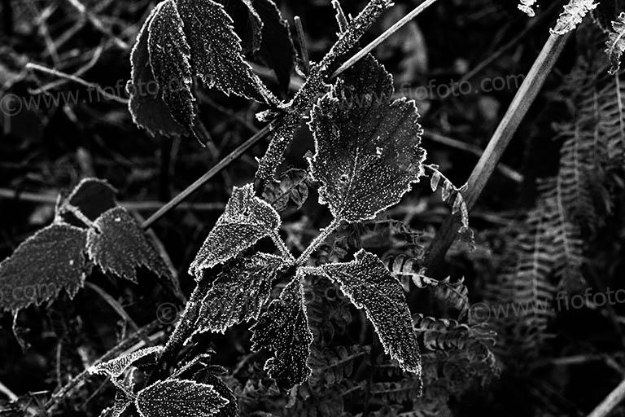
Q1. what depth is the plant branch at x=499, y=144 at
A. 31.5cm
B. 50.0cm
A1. B.

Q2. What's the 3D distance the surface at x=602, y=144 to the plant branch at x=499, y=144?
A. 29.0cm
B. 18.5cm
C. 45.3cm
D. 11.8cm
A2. B.

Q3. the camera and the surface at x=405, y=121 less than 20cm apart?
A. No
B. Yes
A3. A.

